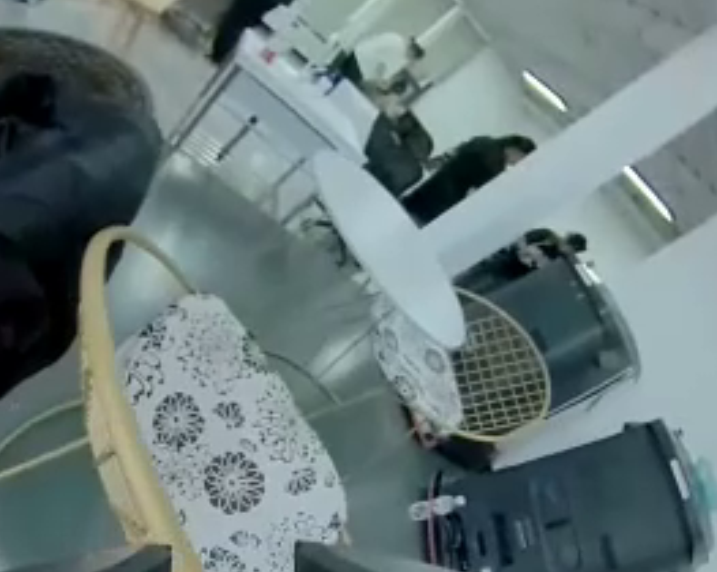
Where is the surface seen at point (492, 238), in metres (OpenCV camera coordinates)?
(0.689, -0.248, 2.189)

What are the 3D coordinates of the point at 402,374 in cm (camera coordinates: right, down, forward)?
(10.7, 20.7, 98.3)

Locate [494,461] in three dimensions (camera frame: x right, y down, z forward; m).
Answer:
(0.786, 0.944, 2.203)

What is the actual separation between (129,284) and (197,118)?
912 millimetres

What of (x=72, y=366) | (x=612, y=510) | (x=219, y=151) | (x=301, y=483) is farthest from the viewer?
(x=219, y=151)

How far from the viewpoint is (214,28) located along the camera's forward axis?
3.554m

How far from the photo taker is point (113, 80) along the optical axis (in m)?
0.419

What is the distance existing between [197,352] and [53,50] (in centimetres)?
46.3

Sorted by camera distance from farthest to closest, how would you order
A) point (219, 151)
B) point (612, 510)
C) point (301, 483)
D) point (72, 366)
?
1. point (219, 151)
2. point (612, 510)
3. point (72, 366)
4. point (301, 483)

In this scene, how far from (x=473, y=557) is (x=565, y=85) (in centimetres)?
563.7

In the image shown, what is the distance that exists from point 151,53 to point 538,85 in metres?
5.058

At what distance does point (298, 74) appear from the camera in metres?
1.787

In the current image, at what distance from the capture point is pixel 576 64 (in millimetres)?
4520

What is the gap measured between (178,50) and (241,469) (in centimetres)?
354.7

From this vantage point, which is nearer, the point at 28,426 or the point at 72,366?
the point at 28,426

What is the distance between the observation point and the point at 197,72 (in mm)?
2978

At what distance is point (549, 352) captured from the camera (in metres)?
1.761

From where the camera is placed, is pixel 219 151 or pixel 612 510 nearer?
pixel 612 510

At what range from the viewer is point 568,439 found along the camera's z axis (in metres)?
2.038

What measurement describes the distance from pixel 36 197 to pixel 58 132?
0.549 ft

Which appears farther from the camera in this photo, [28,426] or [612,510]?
[612,510]

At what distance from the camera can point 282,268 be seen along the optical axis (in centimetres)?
185.5

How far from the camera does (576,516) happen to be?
1344mm
